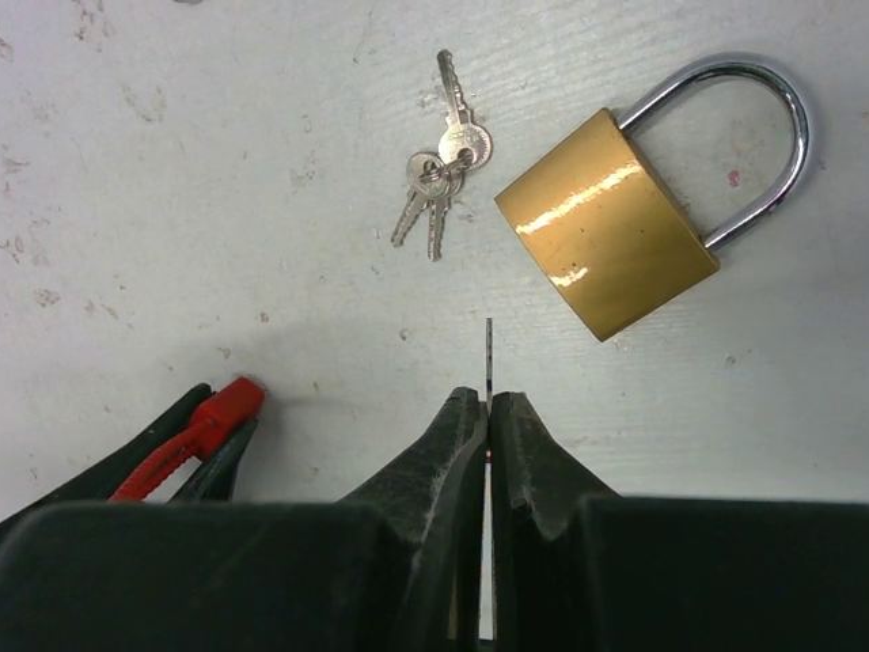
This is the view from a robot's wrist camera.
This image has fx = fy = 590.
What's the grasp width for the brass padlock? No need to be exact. About 56 mm across.
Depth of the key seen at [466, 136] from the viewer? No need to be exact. 222 mm from the camera.
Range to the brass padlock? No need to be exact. 202 mm, roughly.
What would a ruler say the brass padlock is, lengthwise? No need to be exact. 98 mm or so.
